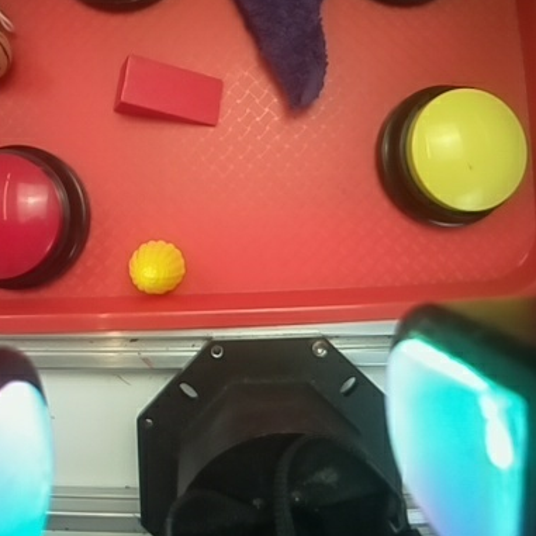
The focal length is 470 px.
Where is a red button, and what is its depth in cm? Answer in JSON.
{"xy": [7, 215], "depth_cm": 25.2}
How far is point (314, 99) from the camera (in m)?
0.276
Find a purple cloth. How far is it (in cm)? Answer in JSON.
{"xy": [286, 21], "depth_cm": 26.5}
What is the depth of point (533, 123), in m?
0.288
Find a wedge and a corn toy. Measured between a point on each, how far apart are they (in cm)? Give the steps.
Wedge: pixel (169, 93), depth ≈ 27.5 cm
Corn toy: pixel (158, 266), depth ≈ 26.0 cm
Difference across the image ≈ 10.1 cm
Depth difference = 27.5 - 26.0 = 1.5 cm
Distance = √(difference across the image² + depth difference²) = √(10.1² + 1.5²) = 10.2 cm
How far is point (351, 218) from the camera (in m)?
0.285
